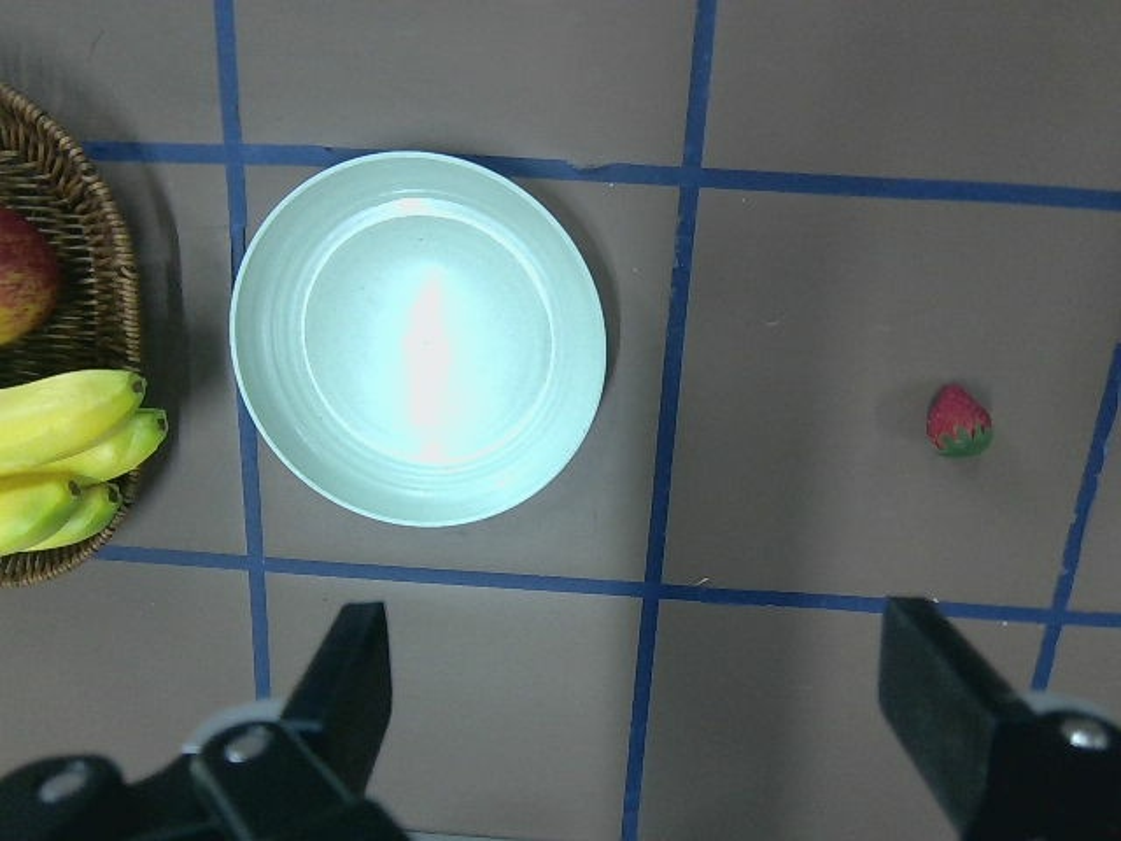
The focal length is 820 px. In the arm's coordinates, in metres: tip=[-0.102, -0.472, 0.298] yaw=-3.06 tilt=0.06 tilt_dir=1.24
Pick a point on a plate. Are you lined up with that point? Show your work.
Plate: at (417, 346)
Where the gripper would land: (620, 348)
Error right in the image ≈ -0.111 m
Error up in the image ≈ 0.003 m
Image right, in the arm's axes = (cos(yaw), sin(yaw)) = (cos(-3.06), sin(-3.06)) = (-0.997, -0.082)
Image up, in the arm's axes = (-sin(yaw), cos(yaw)) = (0.082, -0.997)
Move = error right × image right + error up × image up = -0.111 × (-0.997, -0.082) + 0.003 × (0.082, -0.997) = (0.111, 0.006) m
Target = tip + move = (-0.102, -0.472) + (0.111, 0.006) = (0.009, -0.466) m
Length of the move = √(0.111² + 0.006²) = 0.111 m
Lined up (within 0.02 m)? 0.111 ≥ 0.02, so no
